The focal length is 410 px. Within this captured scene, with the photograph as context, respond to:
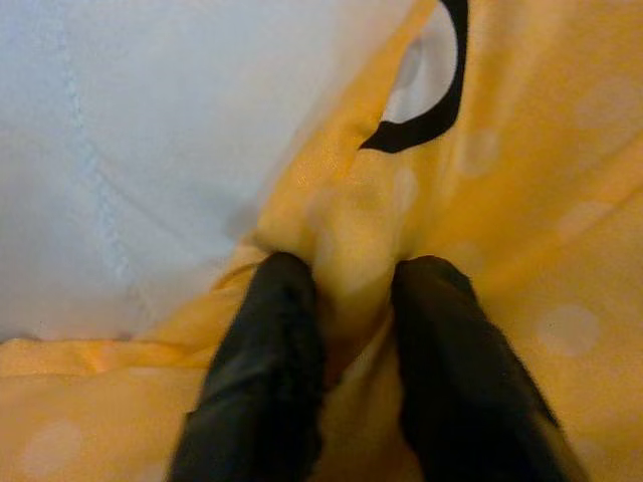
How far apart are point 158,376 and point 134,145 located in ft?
0.17

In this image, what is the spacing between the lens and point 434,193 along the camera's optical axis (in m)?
0.10

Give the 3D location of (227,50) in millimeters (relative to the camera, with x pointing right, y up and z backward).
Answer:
(-20, 42, -91)

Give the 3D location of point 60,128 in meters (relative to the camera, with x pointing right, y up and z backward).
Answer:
(-0.061, 0.026, -0.097)

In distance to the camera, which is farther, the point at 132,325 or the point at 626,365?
the point at 132,325

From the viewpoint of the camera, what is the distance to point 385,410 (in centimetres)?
8.9

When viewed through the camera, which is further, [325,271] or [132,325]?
[132,325]

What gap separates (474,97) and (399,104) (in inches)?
0.67

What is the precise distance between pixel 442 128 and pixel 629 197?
0.04 metres

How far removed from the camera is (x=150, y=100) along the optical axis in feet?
0.31

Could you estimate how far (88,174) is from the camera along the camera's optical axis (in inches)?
3.85

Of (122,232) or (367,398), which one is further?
(122,232)

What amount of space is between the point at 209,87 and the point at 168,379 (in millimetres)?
65

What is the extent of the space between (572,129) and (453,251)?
35 mm

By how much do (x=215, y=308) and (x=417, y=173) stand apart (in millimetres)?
55

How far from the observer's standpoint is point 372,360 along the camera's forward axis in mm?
86

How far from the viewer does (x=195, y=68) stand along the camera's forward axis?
3.63 inches

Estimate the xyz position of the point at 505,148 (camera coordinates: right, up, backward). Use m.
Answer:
(0.040, 0.019, -0.086)

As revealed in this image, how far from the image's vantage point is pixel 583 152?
0.272 feet

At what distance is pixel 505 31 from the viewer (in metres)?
0.09

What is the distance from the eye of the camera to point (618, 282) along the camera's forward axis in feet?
0.28
